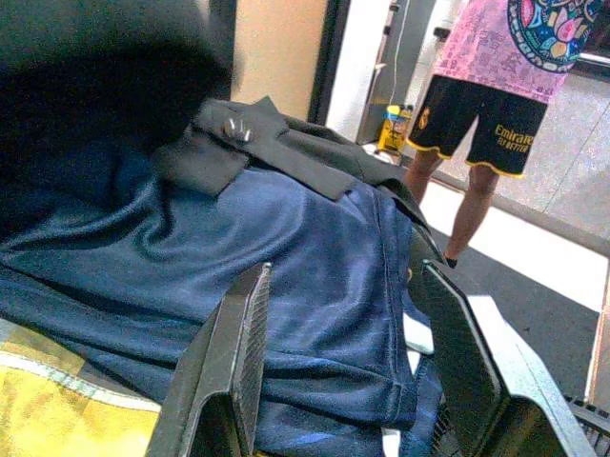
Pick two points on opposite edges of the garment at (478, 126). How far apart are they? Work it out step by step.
Real size ≈ 29.1 cm
Opposite edges: (421, 109), (532, 142)
Size in pixels = √((532 − 421)² + (142 − 109)²) = 116 px
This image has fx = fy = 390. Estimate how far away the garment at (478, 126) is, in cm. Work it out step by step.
Depth = focal length × real size ÷ size in pixels = 390 × 29.1 ÷ 116 = 97.8 cm
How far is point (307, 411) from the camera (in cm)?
13.3
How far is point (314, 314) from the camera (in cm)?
16.0
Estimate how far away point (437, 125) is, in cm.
102.9
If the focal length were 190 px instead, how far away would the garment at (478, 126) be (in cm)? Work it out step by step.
Depth = focal length × real size ÷ size in pixels = 190 × 29.1 ÷ 116 = 47.7 cm
